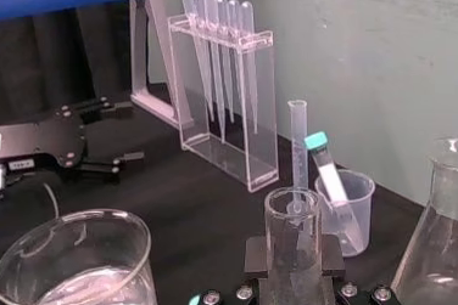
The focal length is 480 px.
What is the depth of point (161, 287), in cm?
43.5
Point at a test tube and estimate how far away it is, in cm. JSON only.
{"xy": [292, 230], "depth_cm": 14.5}
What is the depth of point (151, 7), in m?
0.71
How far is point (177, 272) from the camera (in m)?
0.45
